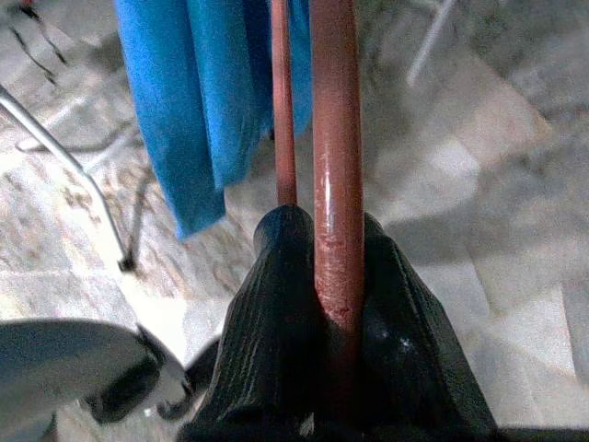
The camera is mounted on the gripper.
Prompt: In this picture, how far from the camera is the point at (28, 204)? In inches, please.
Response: 39.5

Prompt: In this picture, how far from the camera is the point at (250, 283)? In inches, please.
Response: 2.5

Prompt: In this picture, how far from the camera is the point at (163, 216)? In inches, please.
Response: 36.1

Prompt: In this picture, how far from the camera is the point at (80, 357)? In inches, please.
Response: 13.9

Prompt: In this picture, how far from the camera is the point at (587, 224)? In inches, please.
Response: 29.6

